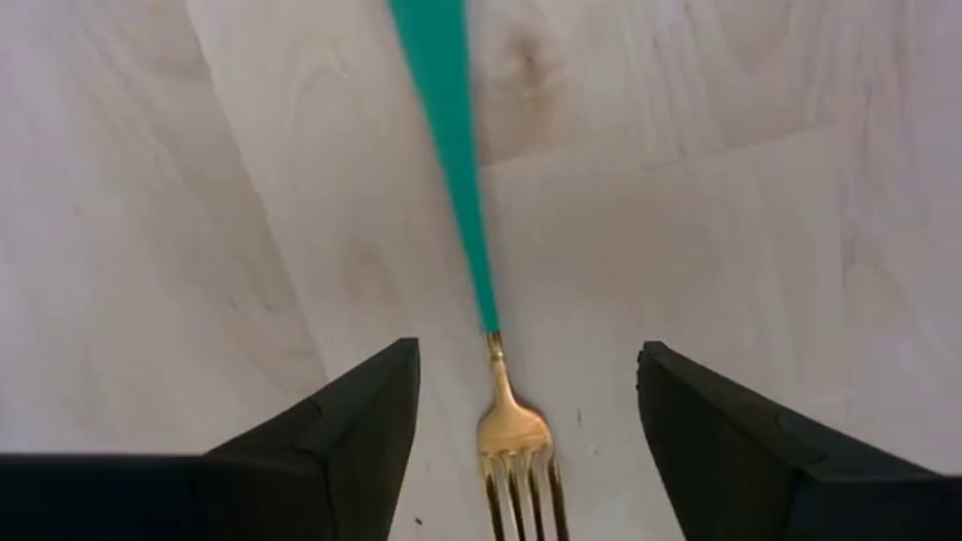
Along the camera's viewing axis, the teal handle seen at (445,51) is 113 mm out.
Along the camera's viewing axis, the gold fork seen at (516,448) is 142 mm out.
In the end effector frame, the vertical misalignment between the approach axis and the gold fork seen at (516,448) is 42 mm down.
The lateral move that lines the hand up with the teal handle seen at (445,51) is 19 mm to the left.
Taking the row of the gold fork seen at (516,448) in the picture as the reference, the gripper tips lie above it.
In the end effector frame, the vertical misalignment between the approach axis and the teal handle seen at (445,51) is 65 mm up.
